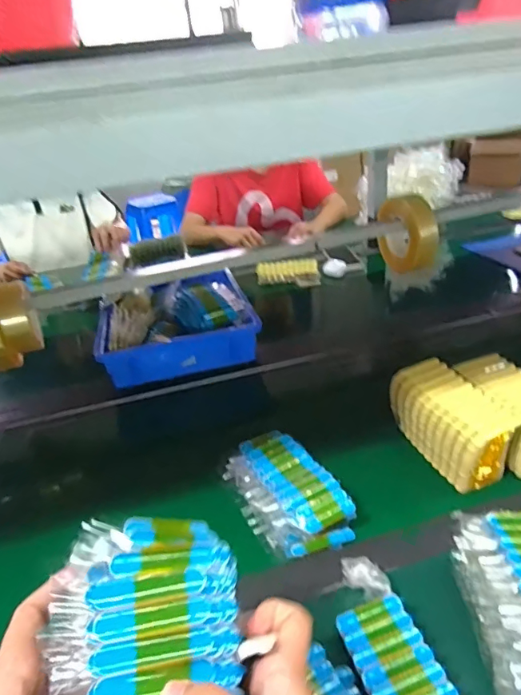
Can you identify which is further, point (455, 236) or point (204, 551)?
point (455, 236)

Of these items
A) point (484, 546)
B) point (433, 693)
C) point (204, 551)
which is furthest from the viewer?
point (484, 546)

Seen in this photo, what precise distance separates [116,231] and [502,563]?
4.345 ft

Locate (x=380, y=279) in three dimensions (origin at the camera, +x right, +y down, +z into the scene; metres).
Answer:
(0.362, -0.206, 1.472)

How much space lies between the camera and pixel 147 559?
0.288 metres

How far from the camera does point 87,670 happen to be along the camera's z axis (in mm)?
251

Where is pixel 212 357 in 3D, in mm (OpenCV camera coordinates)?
(-85, 18, 876)

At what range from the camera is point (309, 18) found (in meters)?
0.366

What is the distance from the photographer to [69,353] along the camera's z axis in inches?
65.81

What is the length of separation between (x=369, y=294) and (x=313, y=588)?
1.122m

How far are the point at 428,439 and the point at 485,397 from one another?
0.292ft

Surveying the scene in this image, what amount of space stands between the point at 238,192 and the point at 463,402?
4.430 feet

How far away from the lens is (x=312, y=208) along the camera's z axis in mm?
1773

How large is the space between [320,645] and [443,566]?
0.156m

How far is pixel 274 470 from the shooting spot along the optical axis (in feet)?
2.023

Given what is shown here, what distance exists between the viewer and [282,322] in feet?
6.020

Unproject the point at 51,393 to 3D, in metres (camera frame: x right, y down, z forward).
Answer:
(-0.405, 0.089, 0.947)

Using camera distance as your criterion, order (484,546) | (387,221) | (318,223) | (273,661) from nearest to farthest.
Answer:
1. (273,661)
2. (484,546)
3. (387,221)
4. (318,223)

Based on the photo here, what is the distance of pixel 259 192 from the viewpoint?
1774mm

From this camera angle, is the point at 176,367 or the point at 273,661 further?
the point at 176,367

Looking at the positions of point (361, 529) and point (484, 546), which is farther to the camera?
point (361, 529)

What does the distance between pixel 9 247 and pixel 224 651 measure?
1.714 meters

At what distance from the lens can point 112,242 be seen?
1.458 metres
